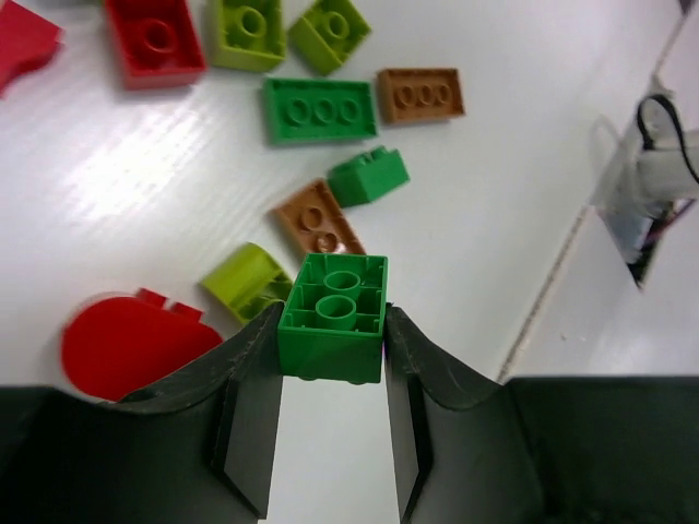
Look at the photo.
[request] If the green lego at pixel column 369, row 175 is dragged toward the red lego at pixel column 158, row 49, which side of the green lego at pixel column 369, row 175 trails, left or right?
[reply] right
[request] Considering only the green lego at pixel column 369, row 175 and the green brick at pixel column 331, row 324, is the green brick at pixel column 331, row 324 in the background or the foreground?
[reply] the foreground
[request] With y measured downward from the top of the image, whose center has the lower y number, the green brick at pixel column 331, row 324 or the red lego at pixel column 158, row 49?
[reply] the red lego
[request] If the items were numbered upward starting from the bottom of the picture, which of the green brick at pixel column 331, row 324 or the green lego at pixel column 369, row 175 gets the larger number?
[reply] the green lego
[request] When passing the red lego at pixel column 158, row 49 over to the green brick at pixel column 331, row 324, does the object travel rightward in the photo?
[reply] yes
